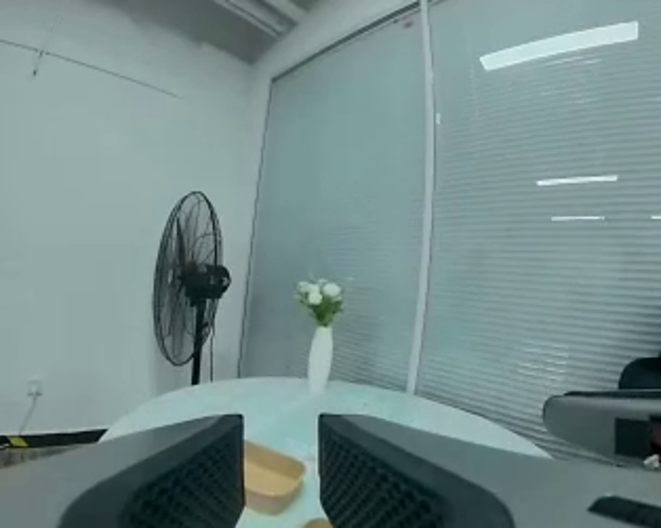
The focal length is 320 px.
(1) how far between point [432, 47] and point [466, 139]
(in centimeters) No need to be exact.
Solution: 49 cm
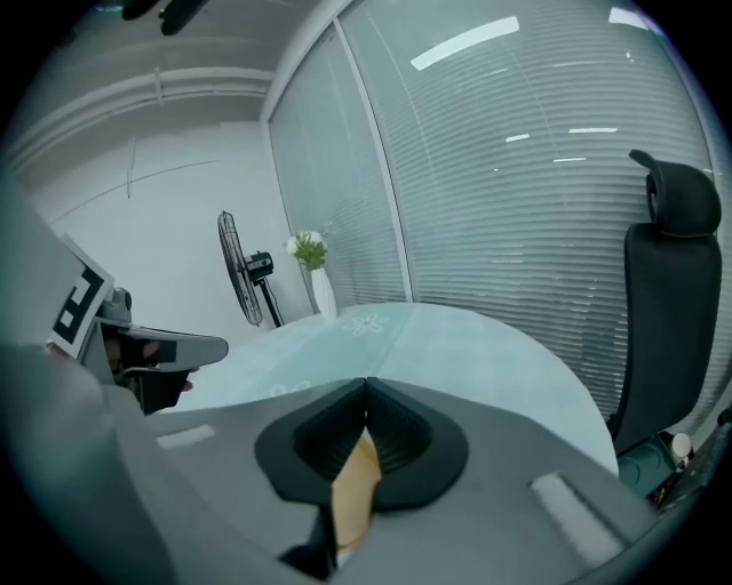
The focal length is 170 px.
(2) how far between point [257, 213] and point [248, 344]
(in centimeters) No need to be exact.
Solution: 127 cm
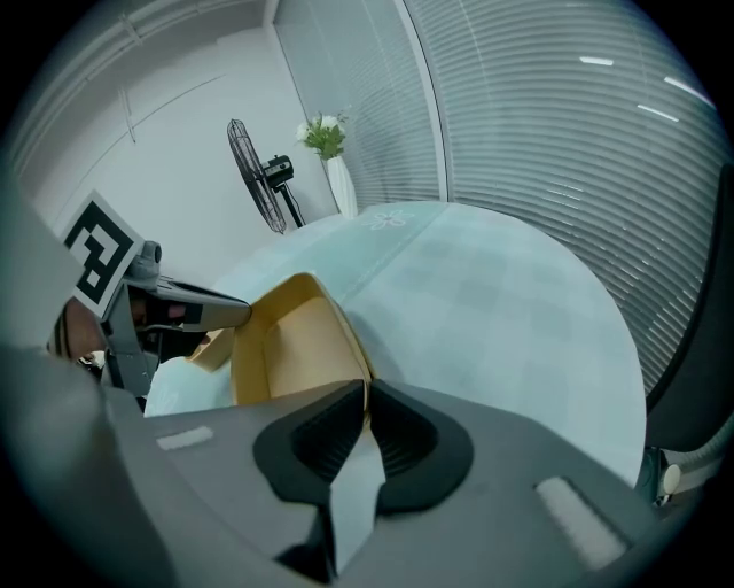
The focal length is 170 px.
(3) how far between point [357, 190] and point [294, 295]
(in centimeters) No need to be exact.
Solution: 109 cm
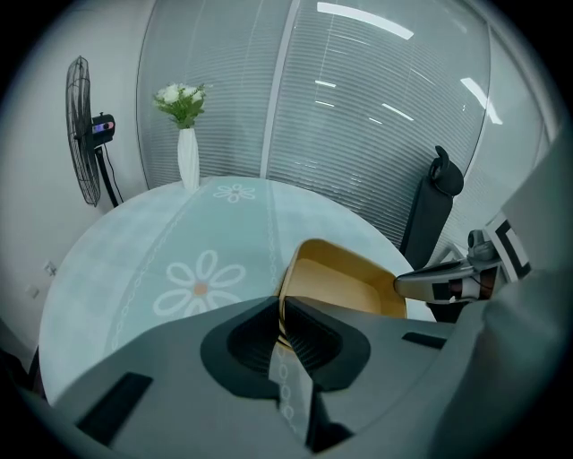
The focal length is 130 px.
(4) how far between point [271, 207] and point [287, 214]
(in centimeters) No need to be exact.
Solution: 6 cm
